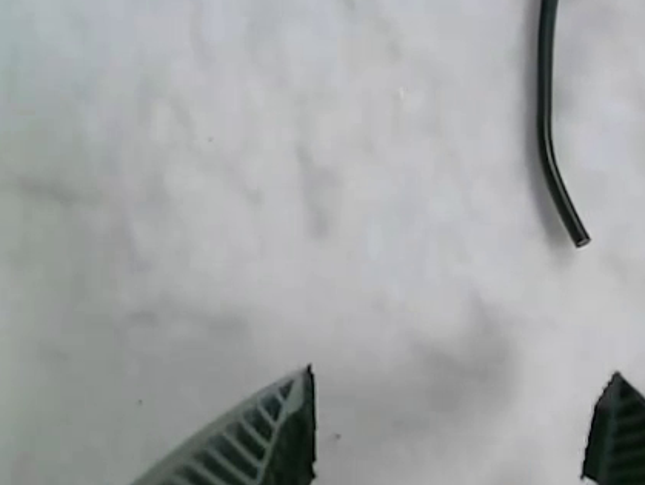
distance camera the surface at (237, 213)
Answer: 148 millimeters
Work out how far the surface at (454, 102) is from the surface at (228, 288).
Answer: 60 millimeters
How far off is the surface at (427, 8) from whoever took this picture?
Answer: 140 millimeters
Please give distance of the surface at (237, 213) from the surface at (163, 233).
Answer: 17 millimeters
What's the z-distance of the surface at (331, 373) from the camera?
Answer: 142 millimeters
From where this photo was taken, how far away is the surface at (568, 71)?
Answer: 133 millimeters
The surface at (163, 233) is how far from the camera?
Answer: 152 millimeters
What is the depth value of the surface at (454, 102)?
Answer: 138 millimeters
